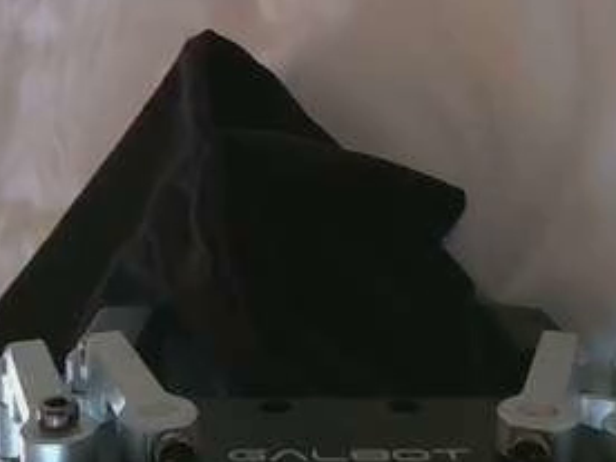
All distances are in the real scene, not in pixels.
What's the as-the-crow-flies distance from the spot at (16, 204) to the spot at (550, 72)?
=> 13.5 in
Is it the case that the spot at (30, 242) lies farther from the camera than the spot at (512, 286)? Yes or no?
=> yes
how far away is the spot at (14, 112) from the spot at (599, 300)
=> 17.2 in
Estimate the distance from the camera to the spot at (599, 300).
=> 7.0 in
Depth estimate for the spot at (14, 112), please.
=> 21.0 in
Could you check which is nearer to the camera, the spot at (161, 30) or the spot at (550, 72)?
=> the spot at (550, 72)
